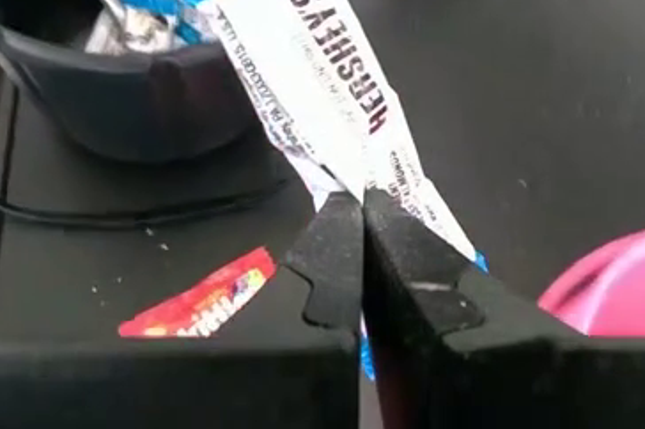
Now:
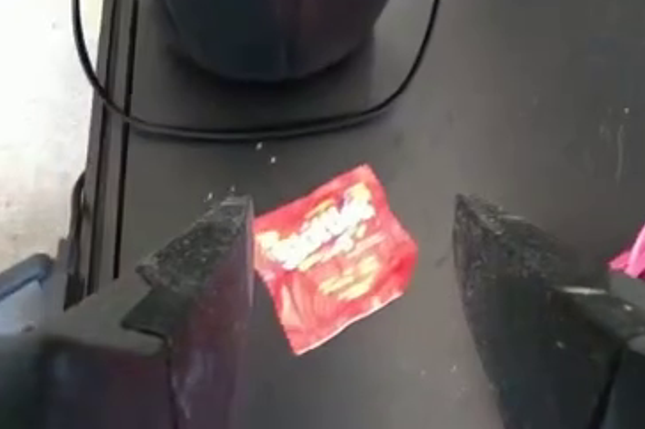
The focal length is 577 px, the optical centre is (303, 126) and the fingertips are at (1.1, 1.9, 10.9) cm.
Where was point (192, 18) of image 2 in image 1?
[64, 104]
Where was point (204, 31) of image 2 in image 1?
[80, 116]
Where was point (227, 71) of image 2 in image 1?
[112, 153]
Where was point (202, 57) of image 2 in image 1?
[84, 140]
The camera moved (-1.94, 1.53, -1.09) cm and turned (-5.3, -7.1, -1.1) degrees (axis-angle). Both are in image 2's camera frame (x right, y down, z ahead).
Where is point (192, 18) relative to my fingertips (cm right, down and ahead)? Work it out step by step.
In image 1: (64, 104)
Lens distortion: small
With the camera's turn undone = (64, 104) rotated by (5.3, 7.1, 1.1) degrees = (144, 48)
Shift in x = 144 - 192 = -48 px
Pixels from centre = 144 - 303 = -159 px
Depth = (focal length * move right - pixels from centre * move ahead) / shift = (577 * (-1.94) - (-159) * (-1.09)) / (-48) = (-1119.38 - 173.31) / (-48) = -1292.69 / (-48) = 26.9 cm
Right of the camera = (x - centre x) * depth / focal length = (192 - 303) * 26.9 / 577 = -5.2 cm
Down from the camera = (y - centre y) * depth / focal length = (18 - 126) * 26.9 / 577 = -5.0 cm
From the fingertips = (right, down, depth) - fingertips = (-5.2, -5.0, 26.9) - (1.1, 1.9, 10.9) = (-6.3, -6.9, 16.0) cm
Would closing now pinch that exact spot? no
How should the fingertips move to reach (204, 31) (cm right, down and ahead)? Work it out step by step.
In image 1: (80, 116)
Lens distortion: small
With the camera's turn undone = (80, 116) rotated by (5.3, 7.1, 1.1) degrees = (158, 60)
Shift in x = 158 - 204 = -46 px
Pixels from centre = 158 - 303 = -145 px
Depth = (focal length * move right - pixels from centre * move ahead) / shift = (577 * (-1.94) - (-145) * (-1.09)) / (-46) = (-1119.38 - 158.05) / (-46) = -1277.43 / (-46) = 27.8 cm
Right of the camera = (x - centre x) * depth / focal length = (204 - 303) * 27.8 / 577 = -4.8 cm
Down from the camera = (y - centre y) * depth / focal length = (31 - 126) * 27.8 / 577 = -4.6 cm
From the fingertips = (right, down, depth) - fingertips = (-4.8, -4.6, 27.8) - (1.1, 1.9, 10.9) = (-5.9, -6.5, 16.9) cm
Would closing now pinch that exact spot? no
